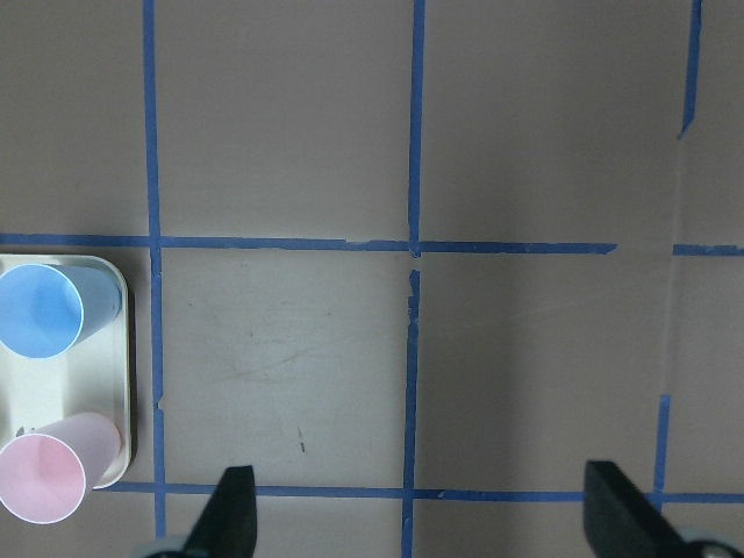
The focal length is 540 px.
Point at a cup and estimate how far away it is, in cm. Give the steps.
Location: (55, 464)
Opposite edges: (43, 426), (76, 510)
Apparent size = sqrt((76 - 43)^2 + (510 - 426)^2) = 90 px
Real size ≈ 7.2 cm
Depth = focal length * real size / apparent size = 540 * 7.2 / 90 = 43.2 cm
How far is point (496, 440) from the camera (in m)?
0.515
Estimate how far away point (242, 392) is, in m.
0.510
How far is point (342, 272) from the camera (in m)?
0.495
